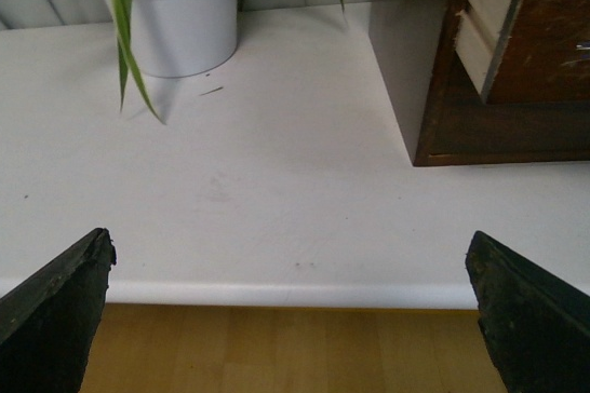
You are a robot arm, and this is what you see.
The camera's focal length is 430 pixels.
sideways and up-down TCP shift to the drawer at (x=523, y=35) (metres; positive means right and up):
0.13, 0.02
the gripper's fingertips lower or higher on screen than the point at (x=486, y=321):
higher
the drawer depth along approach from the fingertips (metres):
0.14
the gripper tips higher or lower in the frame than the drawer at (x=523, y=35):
lower
